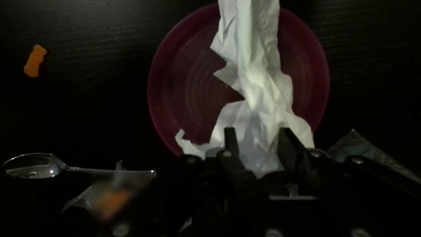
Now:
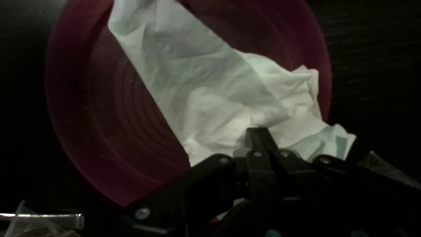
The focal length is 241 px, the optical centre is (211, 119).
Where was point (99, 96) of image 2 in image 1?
[174, 92]
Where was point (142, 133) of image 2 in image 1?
[201, 116]
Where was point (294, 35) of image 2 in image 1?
[307, 54]
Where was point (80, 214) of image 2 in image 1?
[153, 171]
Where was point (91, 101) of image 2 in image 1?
[169, 95]
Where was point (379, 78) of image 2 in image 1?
[360, 81]
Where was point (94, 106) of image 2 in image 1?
[170, 98]
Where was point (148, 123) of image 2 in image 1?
[205, 110]
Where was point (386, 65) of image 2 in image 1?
[365, 73]
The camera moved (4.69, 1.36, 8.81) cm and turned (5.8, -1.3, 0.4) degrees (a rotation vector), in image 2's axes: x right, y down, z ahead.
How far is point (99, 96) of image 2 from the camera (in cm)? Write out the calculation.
In image 1: (174, 92)
Lens distortion: small
With the camera's turn undone = (174, 92) rotated by (-5.8, 1.3, -0.4) degrees = (180, 117)
Disparity in x = 180 - 99 = 81 px
Pixels from centre = 180 - 211 = -31 px
Depth = (focal length * move right - pixels from centre * move ahead) / disparity = (241 * 4.69 - (-31) * 8.81) / 81 = (1130.29 - (-273.11)) / 81 = 1403.4 / 81 = 17.3 cm
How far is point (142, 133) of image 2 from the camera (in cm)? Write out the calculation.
In image 1: (201, 116)
Lens distortion: small
With the camera's turn undone = (201, 116) rotated by (-5.8, 1.3, -0.4) degrees = (207, 140)
Disparity in x = 207 - 142 = 65 px
Pixels from centre = 207 - 211 = -4 px
Depth = (focal length * move right - pixels from centre * move ahead) / disparity = (241 * 4.69 - (-4) * 8.81) / 65 = (1130.29 - (-35.24)) / 65 = 1165.53 / 65 = 17.9 cm
